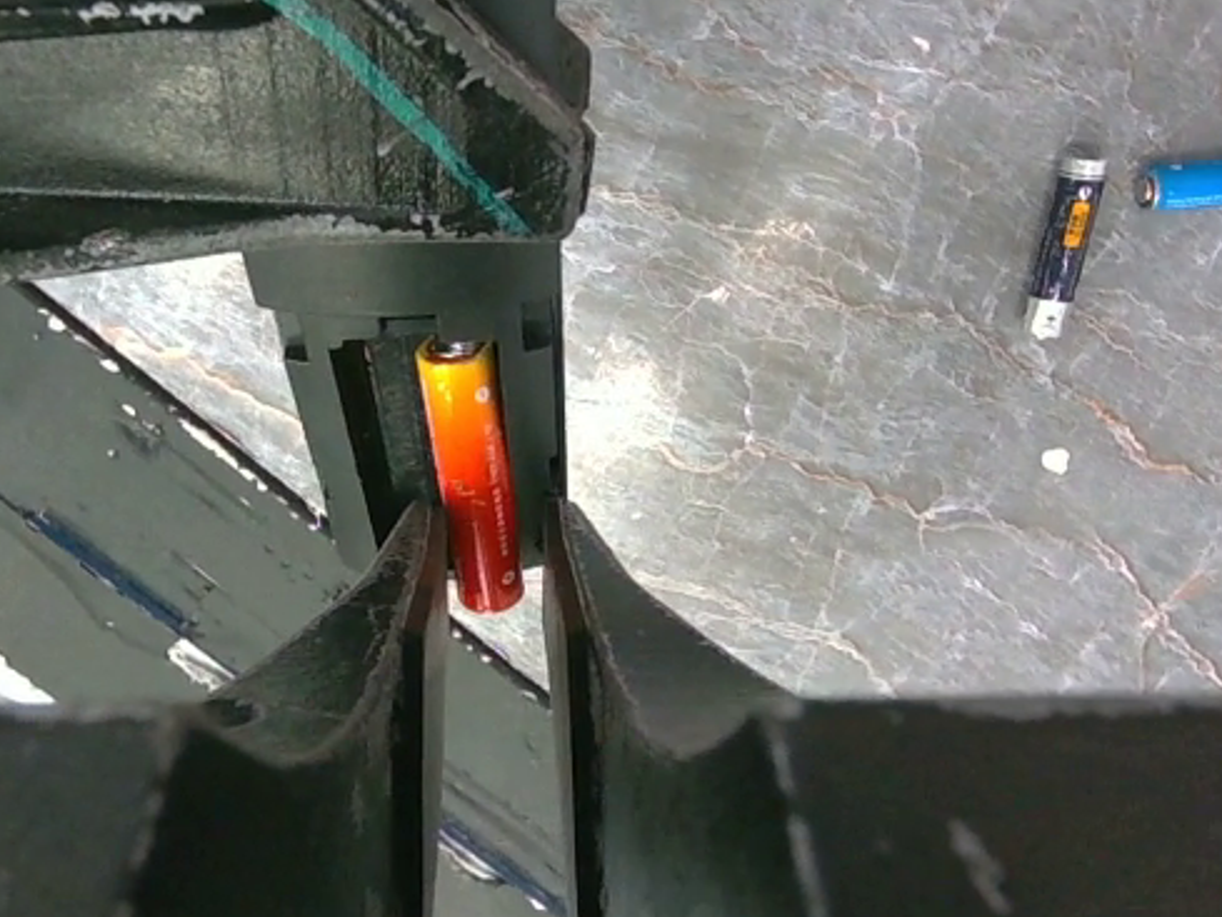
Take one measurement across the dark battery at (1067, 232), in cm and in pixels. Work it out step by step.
True size ≈ 4.2 cm
Opposite edges: (1041, 339), (1085, 159)
Size in pixels = √((1085 − 1041)² + (339 − 159)²) = 185 px
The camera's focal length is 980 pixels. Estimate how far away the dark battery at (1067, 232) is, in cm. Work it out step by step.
Depth = focal length × true size ÷ size in pixels = 980 × 4.2 ÷ 185 = 22.2 cm
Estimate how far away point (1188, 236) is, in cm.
22.9
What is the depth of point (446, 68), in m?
0.090
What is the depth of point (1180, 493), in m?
0.251
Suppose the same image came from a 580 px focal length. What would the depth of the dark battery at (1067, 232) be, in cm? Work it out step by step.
Depth = focal length × true size ÷ size in pixels = 580 × 4.2 ÷ 185 = 13.2 cm
